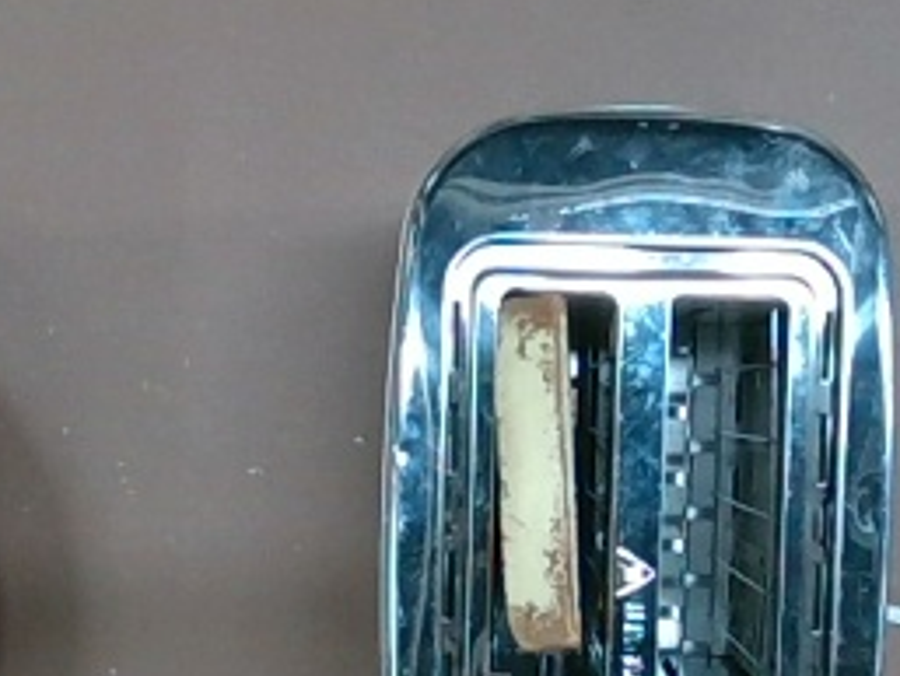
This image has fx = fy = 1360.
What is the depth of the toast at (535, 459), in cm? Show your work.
True size ≈ 10.3 cm
Opposite edges: (530, 295), (542, 652)
Size in the image = √((542 − 530)² + (652 − 295)²) = 357 px
Depth = focal length × true size ÷ size in the image = 1360 × 10.3 ÷ 357 = 39.2 cm
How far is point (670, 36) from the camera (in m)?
0.58
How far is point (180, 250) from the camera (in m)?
0.60
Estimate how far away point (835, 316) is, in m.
0.41
